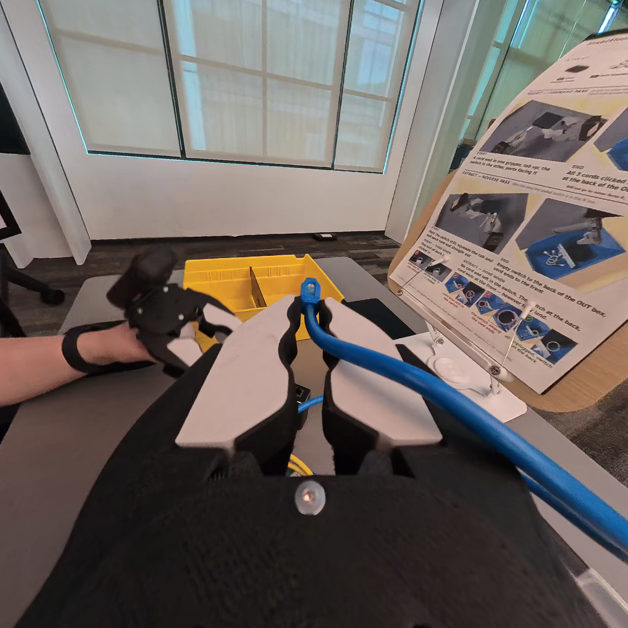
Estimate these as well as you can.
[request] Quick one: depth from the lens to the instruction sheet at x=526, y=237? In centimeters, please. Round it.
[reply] approximately 33 cm
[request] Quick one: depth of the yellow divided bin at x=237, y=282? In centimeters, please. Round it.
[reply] approximately 62 cm
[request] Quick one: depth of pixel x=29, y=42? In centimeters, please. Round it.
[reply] approximately 172 cm
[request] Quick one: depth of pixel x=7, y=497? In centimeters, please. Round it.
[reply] approximately 29 cm
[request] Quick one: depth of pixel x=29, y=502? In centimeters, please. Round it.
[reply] approximately 29 cm
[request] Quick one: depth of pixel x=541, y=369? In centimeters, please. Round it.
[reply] approximately 30 cm
